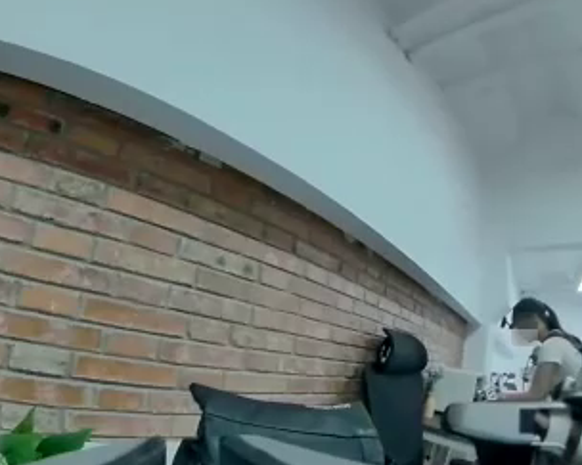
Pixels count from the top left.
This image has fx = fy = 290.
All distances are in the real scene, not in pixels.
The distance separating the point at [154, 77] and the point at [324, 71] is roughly 614 mm.
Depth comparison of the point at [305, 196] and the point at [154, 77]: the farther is the point at [305, 196].
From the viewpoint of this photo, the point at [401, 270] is 1413 mm away.
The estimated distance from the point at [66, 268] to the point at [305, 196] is 616 mm.
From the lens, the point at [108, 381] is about 427 mm away.
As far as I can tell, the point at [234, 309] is 686 mm from the camera.
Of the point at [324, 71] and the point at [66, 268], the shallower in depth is the point at [66, 268].
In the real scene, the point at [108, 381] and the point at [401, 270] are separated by 1321 mm, point to point.
